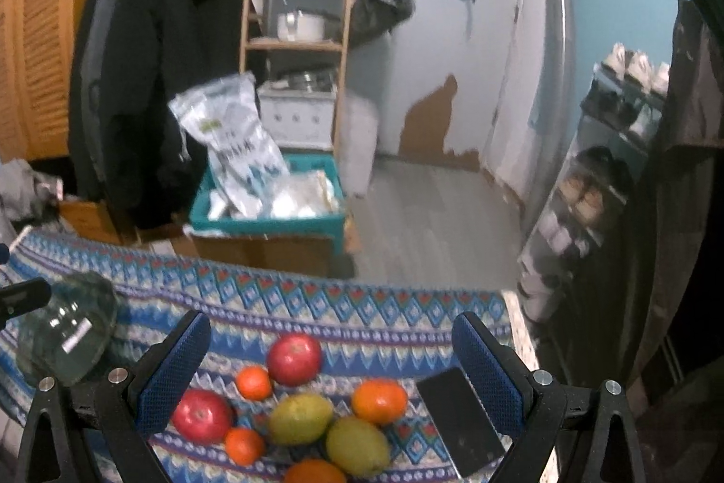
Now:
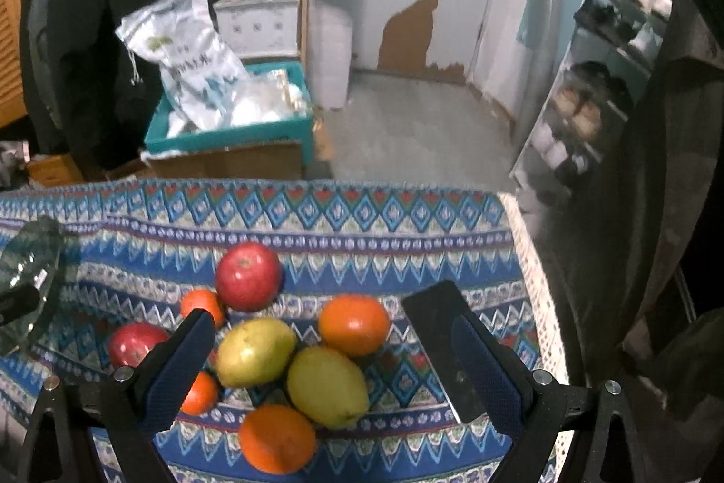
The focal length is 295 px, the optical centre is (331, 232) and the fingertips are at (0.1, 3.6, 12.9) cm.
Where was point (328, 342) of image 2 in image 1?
[358, 414]
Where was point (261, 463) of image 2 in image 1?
out of view
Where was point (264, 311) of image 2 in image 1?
[304, 387]
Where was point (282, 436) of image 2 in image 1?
[321, 481]
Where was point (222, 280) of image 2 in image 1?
[275, 361]
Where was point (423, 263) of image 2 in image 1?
[435, 353]
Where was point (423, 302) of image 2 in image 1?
[434, 384]
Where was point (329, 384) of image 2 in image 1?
[361, 441]
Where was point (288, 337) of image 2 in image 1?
[328, 408]
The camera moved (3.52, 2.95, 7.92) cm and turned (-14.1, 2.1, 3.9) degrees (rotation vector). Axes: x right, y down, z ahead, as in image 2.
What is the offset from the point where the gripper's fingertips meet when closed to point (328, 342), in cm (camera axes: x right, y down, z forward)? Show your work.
Same point in image 1: (358, 414)
Lens distortion: too large to triangulate
Depth ≈ 25.6 cm
Right of the camera ≈ -0.3 cm
Down from the camera ≈ 10.1 cm
Offset = (right, down, depth) - fingertips = (-0.3, 10.1, 25.6) - (0.1, 3.6, 12.9) = (-0.4, 6.5, 12.7) cm
Would the fingertips close on that exact spot? no
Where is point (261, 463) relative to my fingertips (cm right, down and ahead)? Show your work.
Same point in image 1: out of view, so can't triangulate
Depth ≈ 16.8 cm
Right of the camera ≈ -5.3 cm
Down from the camera ≈ 17.6 cm
Offset = (right, down, depth) - fingertips = (-5.3, 17.6, 16.8) - (0.1, 3.6, 12.9) = (-5.4, 14.0, 3.9) cm
Would the fingertips close on that exact spot? no
